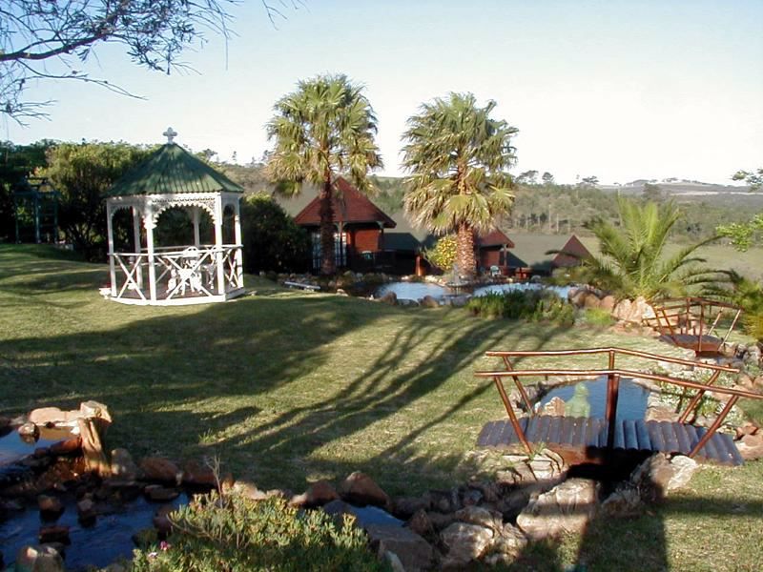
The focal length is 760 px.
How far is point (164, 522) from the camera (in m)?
5.04
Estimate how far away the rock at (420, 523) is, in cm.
514.5
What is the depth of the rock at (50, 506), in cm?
568.4
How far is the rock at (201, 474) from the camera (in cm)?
614.5
